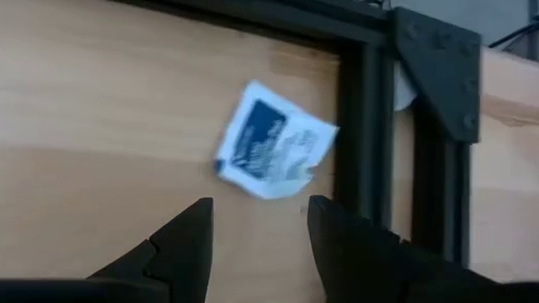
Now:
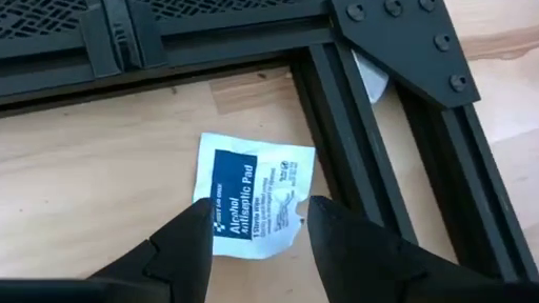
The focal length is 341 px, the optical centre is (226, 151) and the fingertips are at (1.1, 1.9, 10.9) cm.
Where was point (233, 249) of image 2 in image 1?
[246, 182]
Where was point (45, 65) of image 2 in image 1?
out of view
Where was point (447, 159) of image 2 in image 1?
[435, 179]
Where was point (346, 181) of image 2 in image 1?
[354, 167]
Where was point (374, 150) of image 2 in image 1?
[384, 151]
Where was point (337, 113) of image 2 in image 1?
[367, 108]
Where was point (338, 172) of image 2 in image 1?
[351, 158]
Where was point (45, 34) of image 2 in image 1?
out of view
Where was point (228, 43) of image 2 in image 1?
[302, 12]
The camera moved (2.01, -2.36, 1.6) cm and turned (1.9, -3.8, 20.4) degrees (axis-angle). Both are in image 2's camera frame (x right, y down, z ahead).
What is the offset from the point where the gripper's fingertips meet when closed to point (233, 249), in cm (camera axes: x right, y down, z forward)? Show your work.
Match in image 1: (246, 182)
Lens distortion: small
With the camera's turn undone = (246, 182) rotated by (-1.9, 3.8, -20.4) degrees = (280, 180)
Parallax in y = 180 - 249 = -69 px
Pixels from centre = 180 - 151 = 29 px
Depth = (focal length * move down - pixels from centre * move ahead) / parallax = (341 * (-2.36) - 29 * 1.6) / (-69) = (-804.76 - 46.4) / (-69) = -851.16 / (-69) = 12.3 cm
Right of the camera = (x - centre x) * depth / focal length = (233 - 226) * 12.3 / 341 = 0.3 cm
Down from the camera = (y - centre y) * depth / focal length = (249 - 151) * 12.3 / 341 = 3.5 cm
From the fingertips = (right, down, depth) - fingertips = (0.3, 3.5, 12.3) - (1.1, 1.9, 10.9) = (-0.8, 1.6, 1.4) cm
Between the fingers? no
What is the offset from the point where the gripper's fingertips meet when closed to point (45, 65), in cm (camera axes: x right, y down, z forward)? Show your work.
Match in image 1: out of view, so can't triangulate
Estimated depth ~ 11.2 cm
Right of the camera = (x - centre x) * depth / focal length = (45 - 226) * 11.2 / 341 = -5.9 cm
Down from the camera = (y - centre y) * depth / focal length = (65 - 151) * 11.2 / 341 = -2.8 cm
From the fingertips = (right, down, depth) - fingertips = (-5.9, -2.8, 11.2) - (1.1, 1.9, 10.9) = (-7.0, -4.7, 0.3) cm
Between the fingers? no
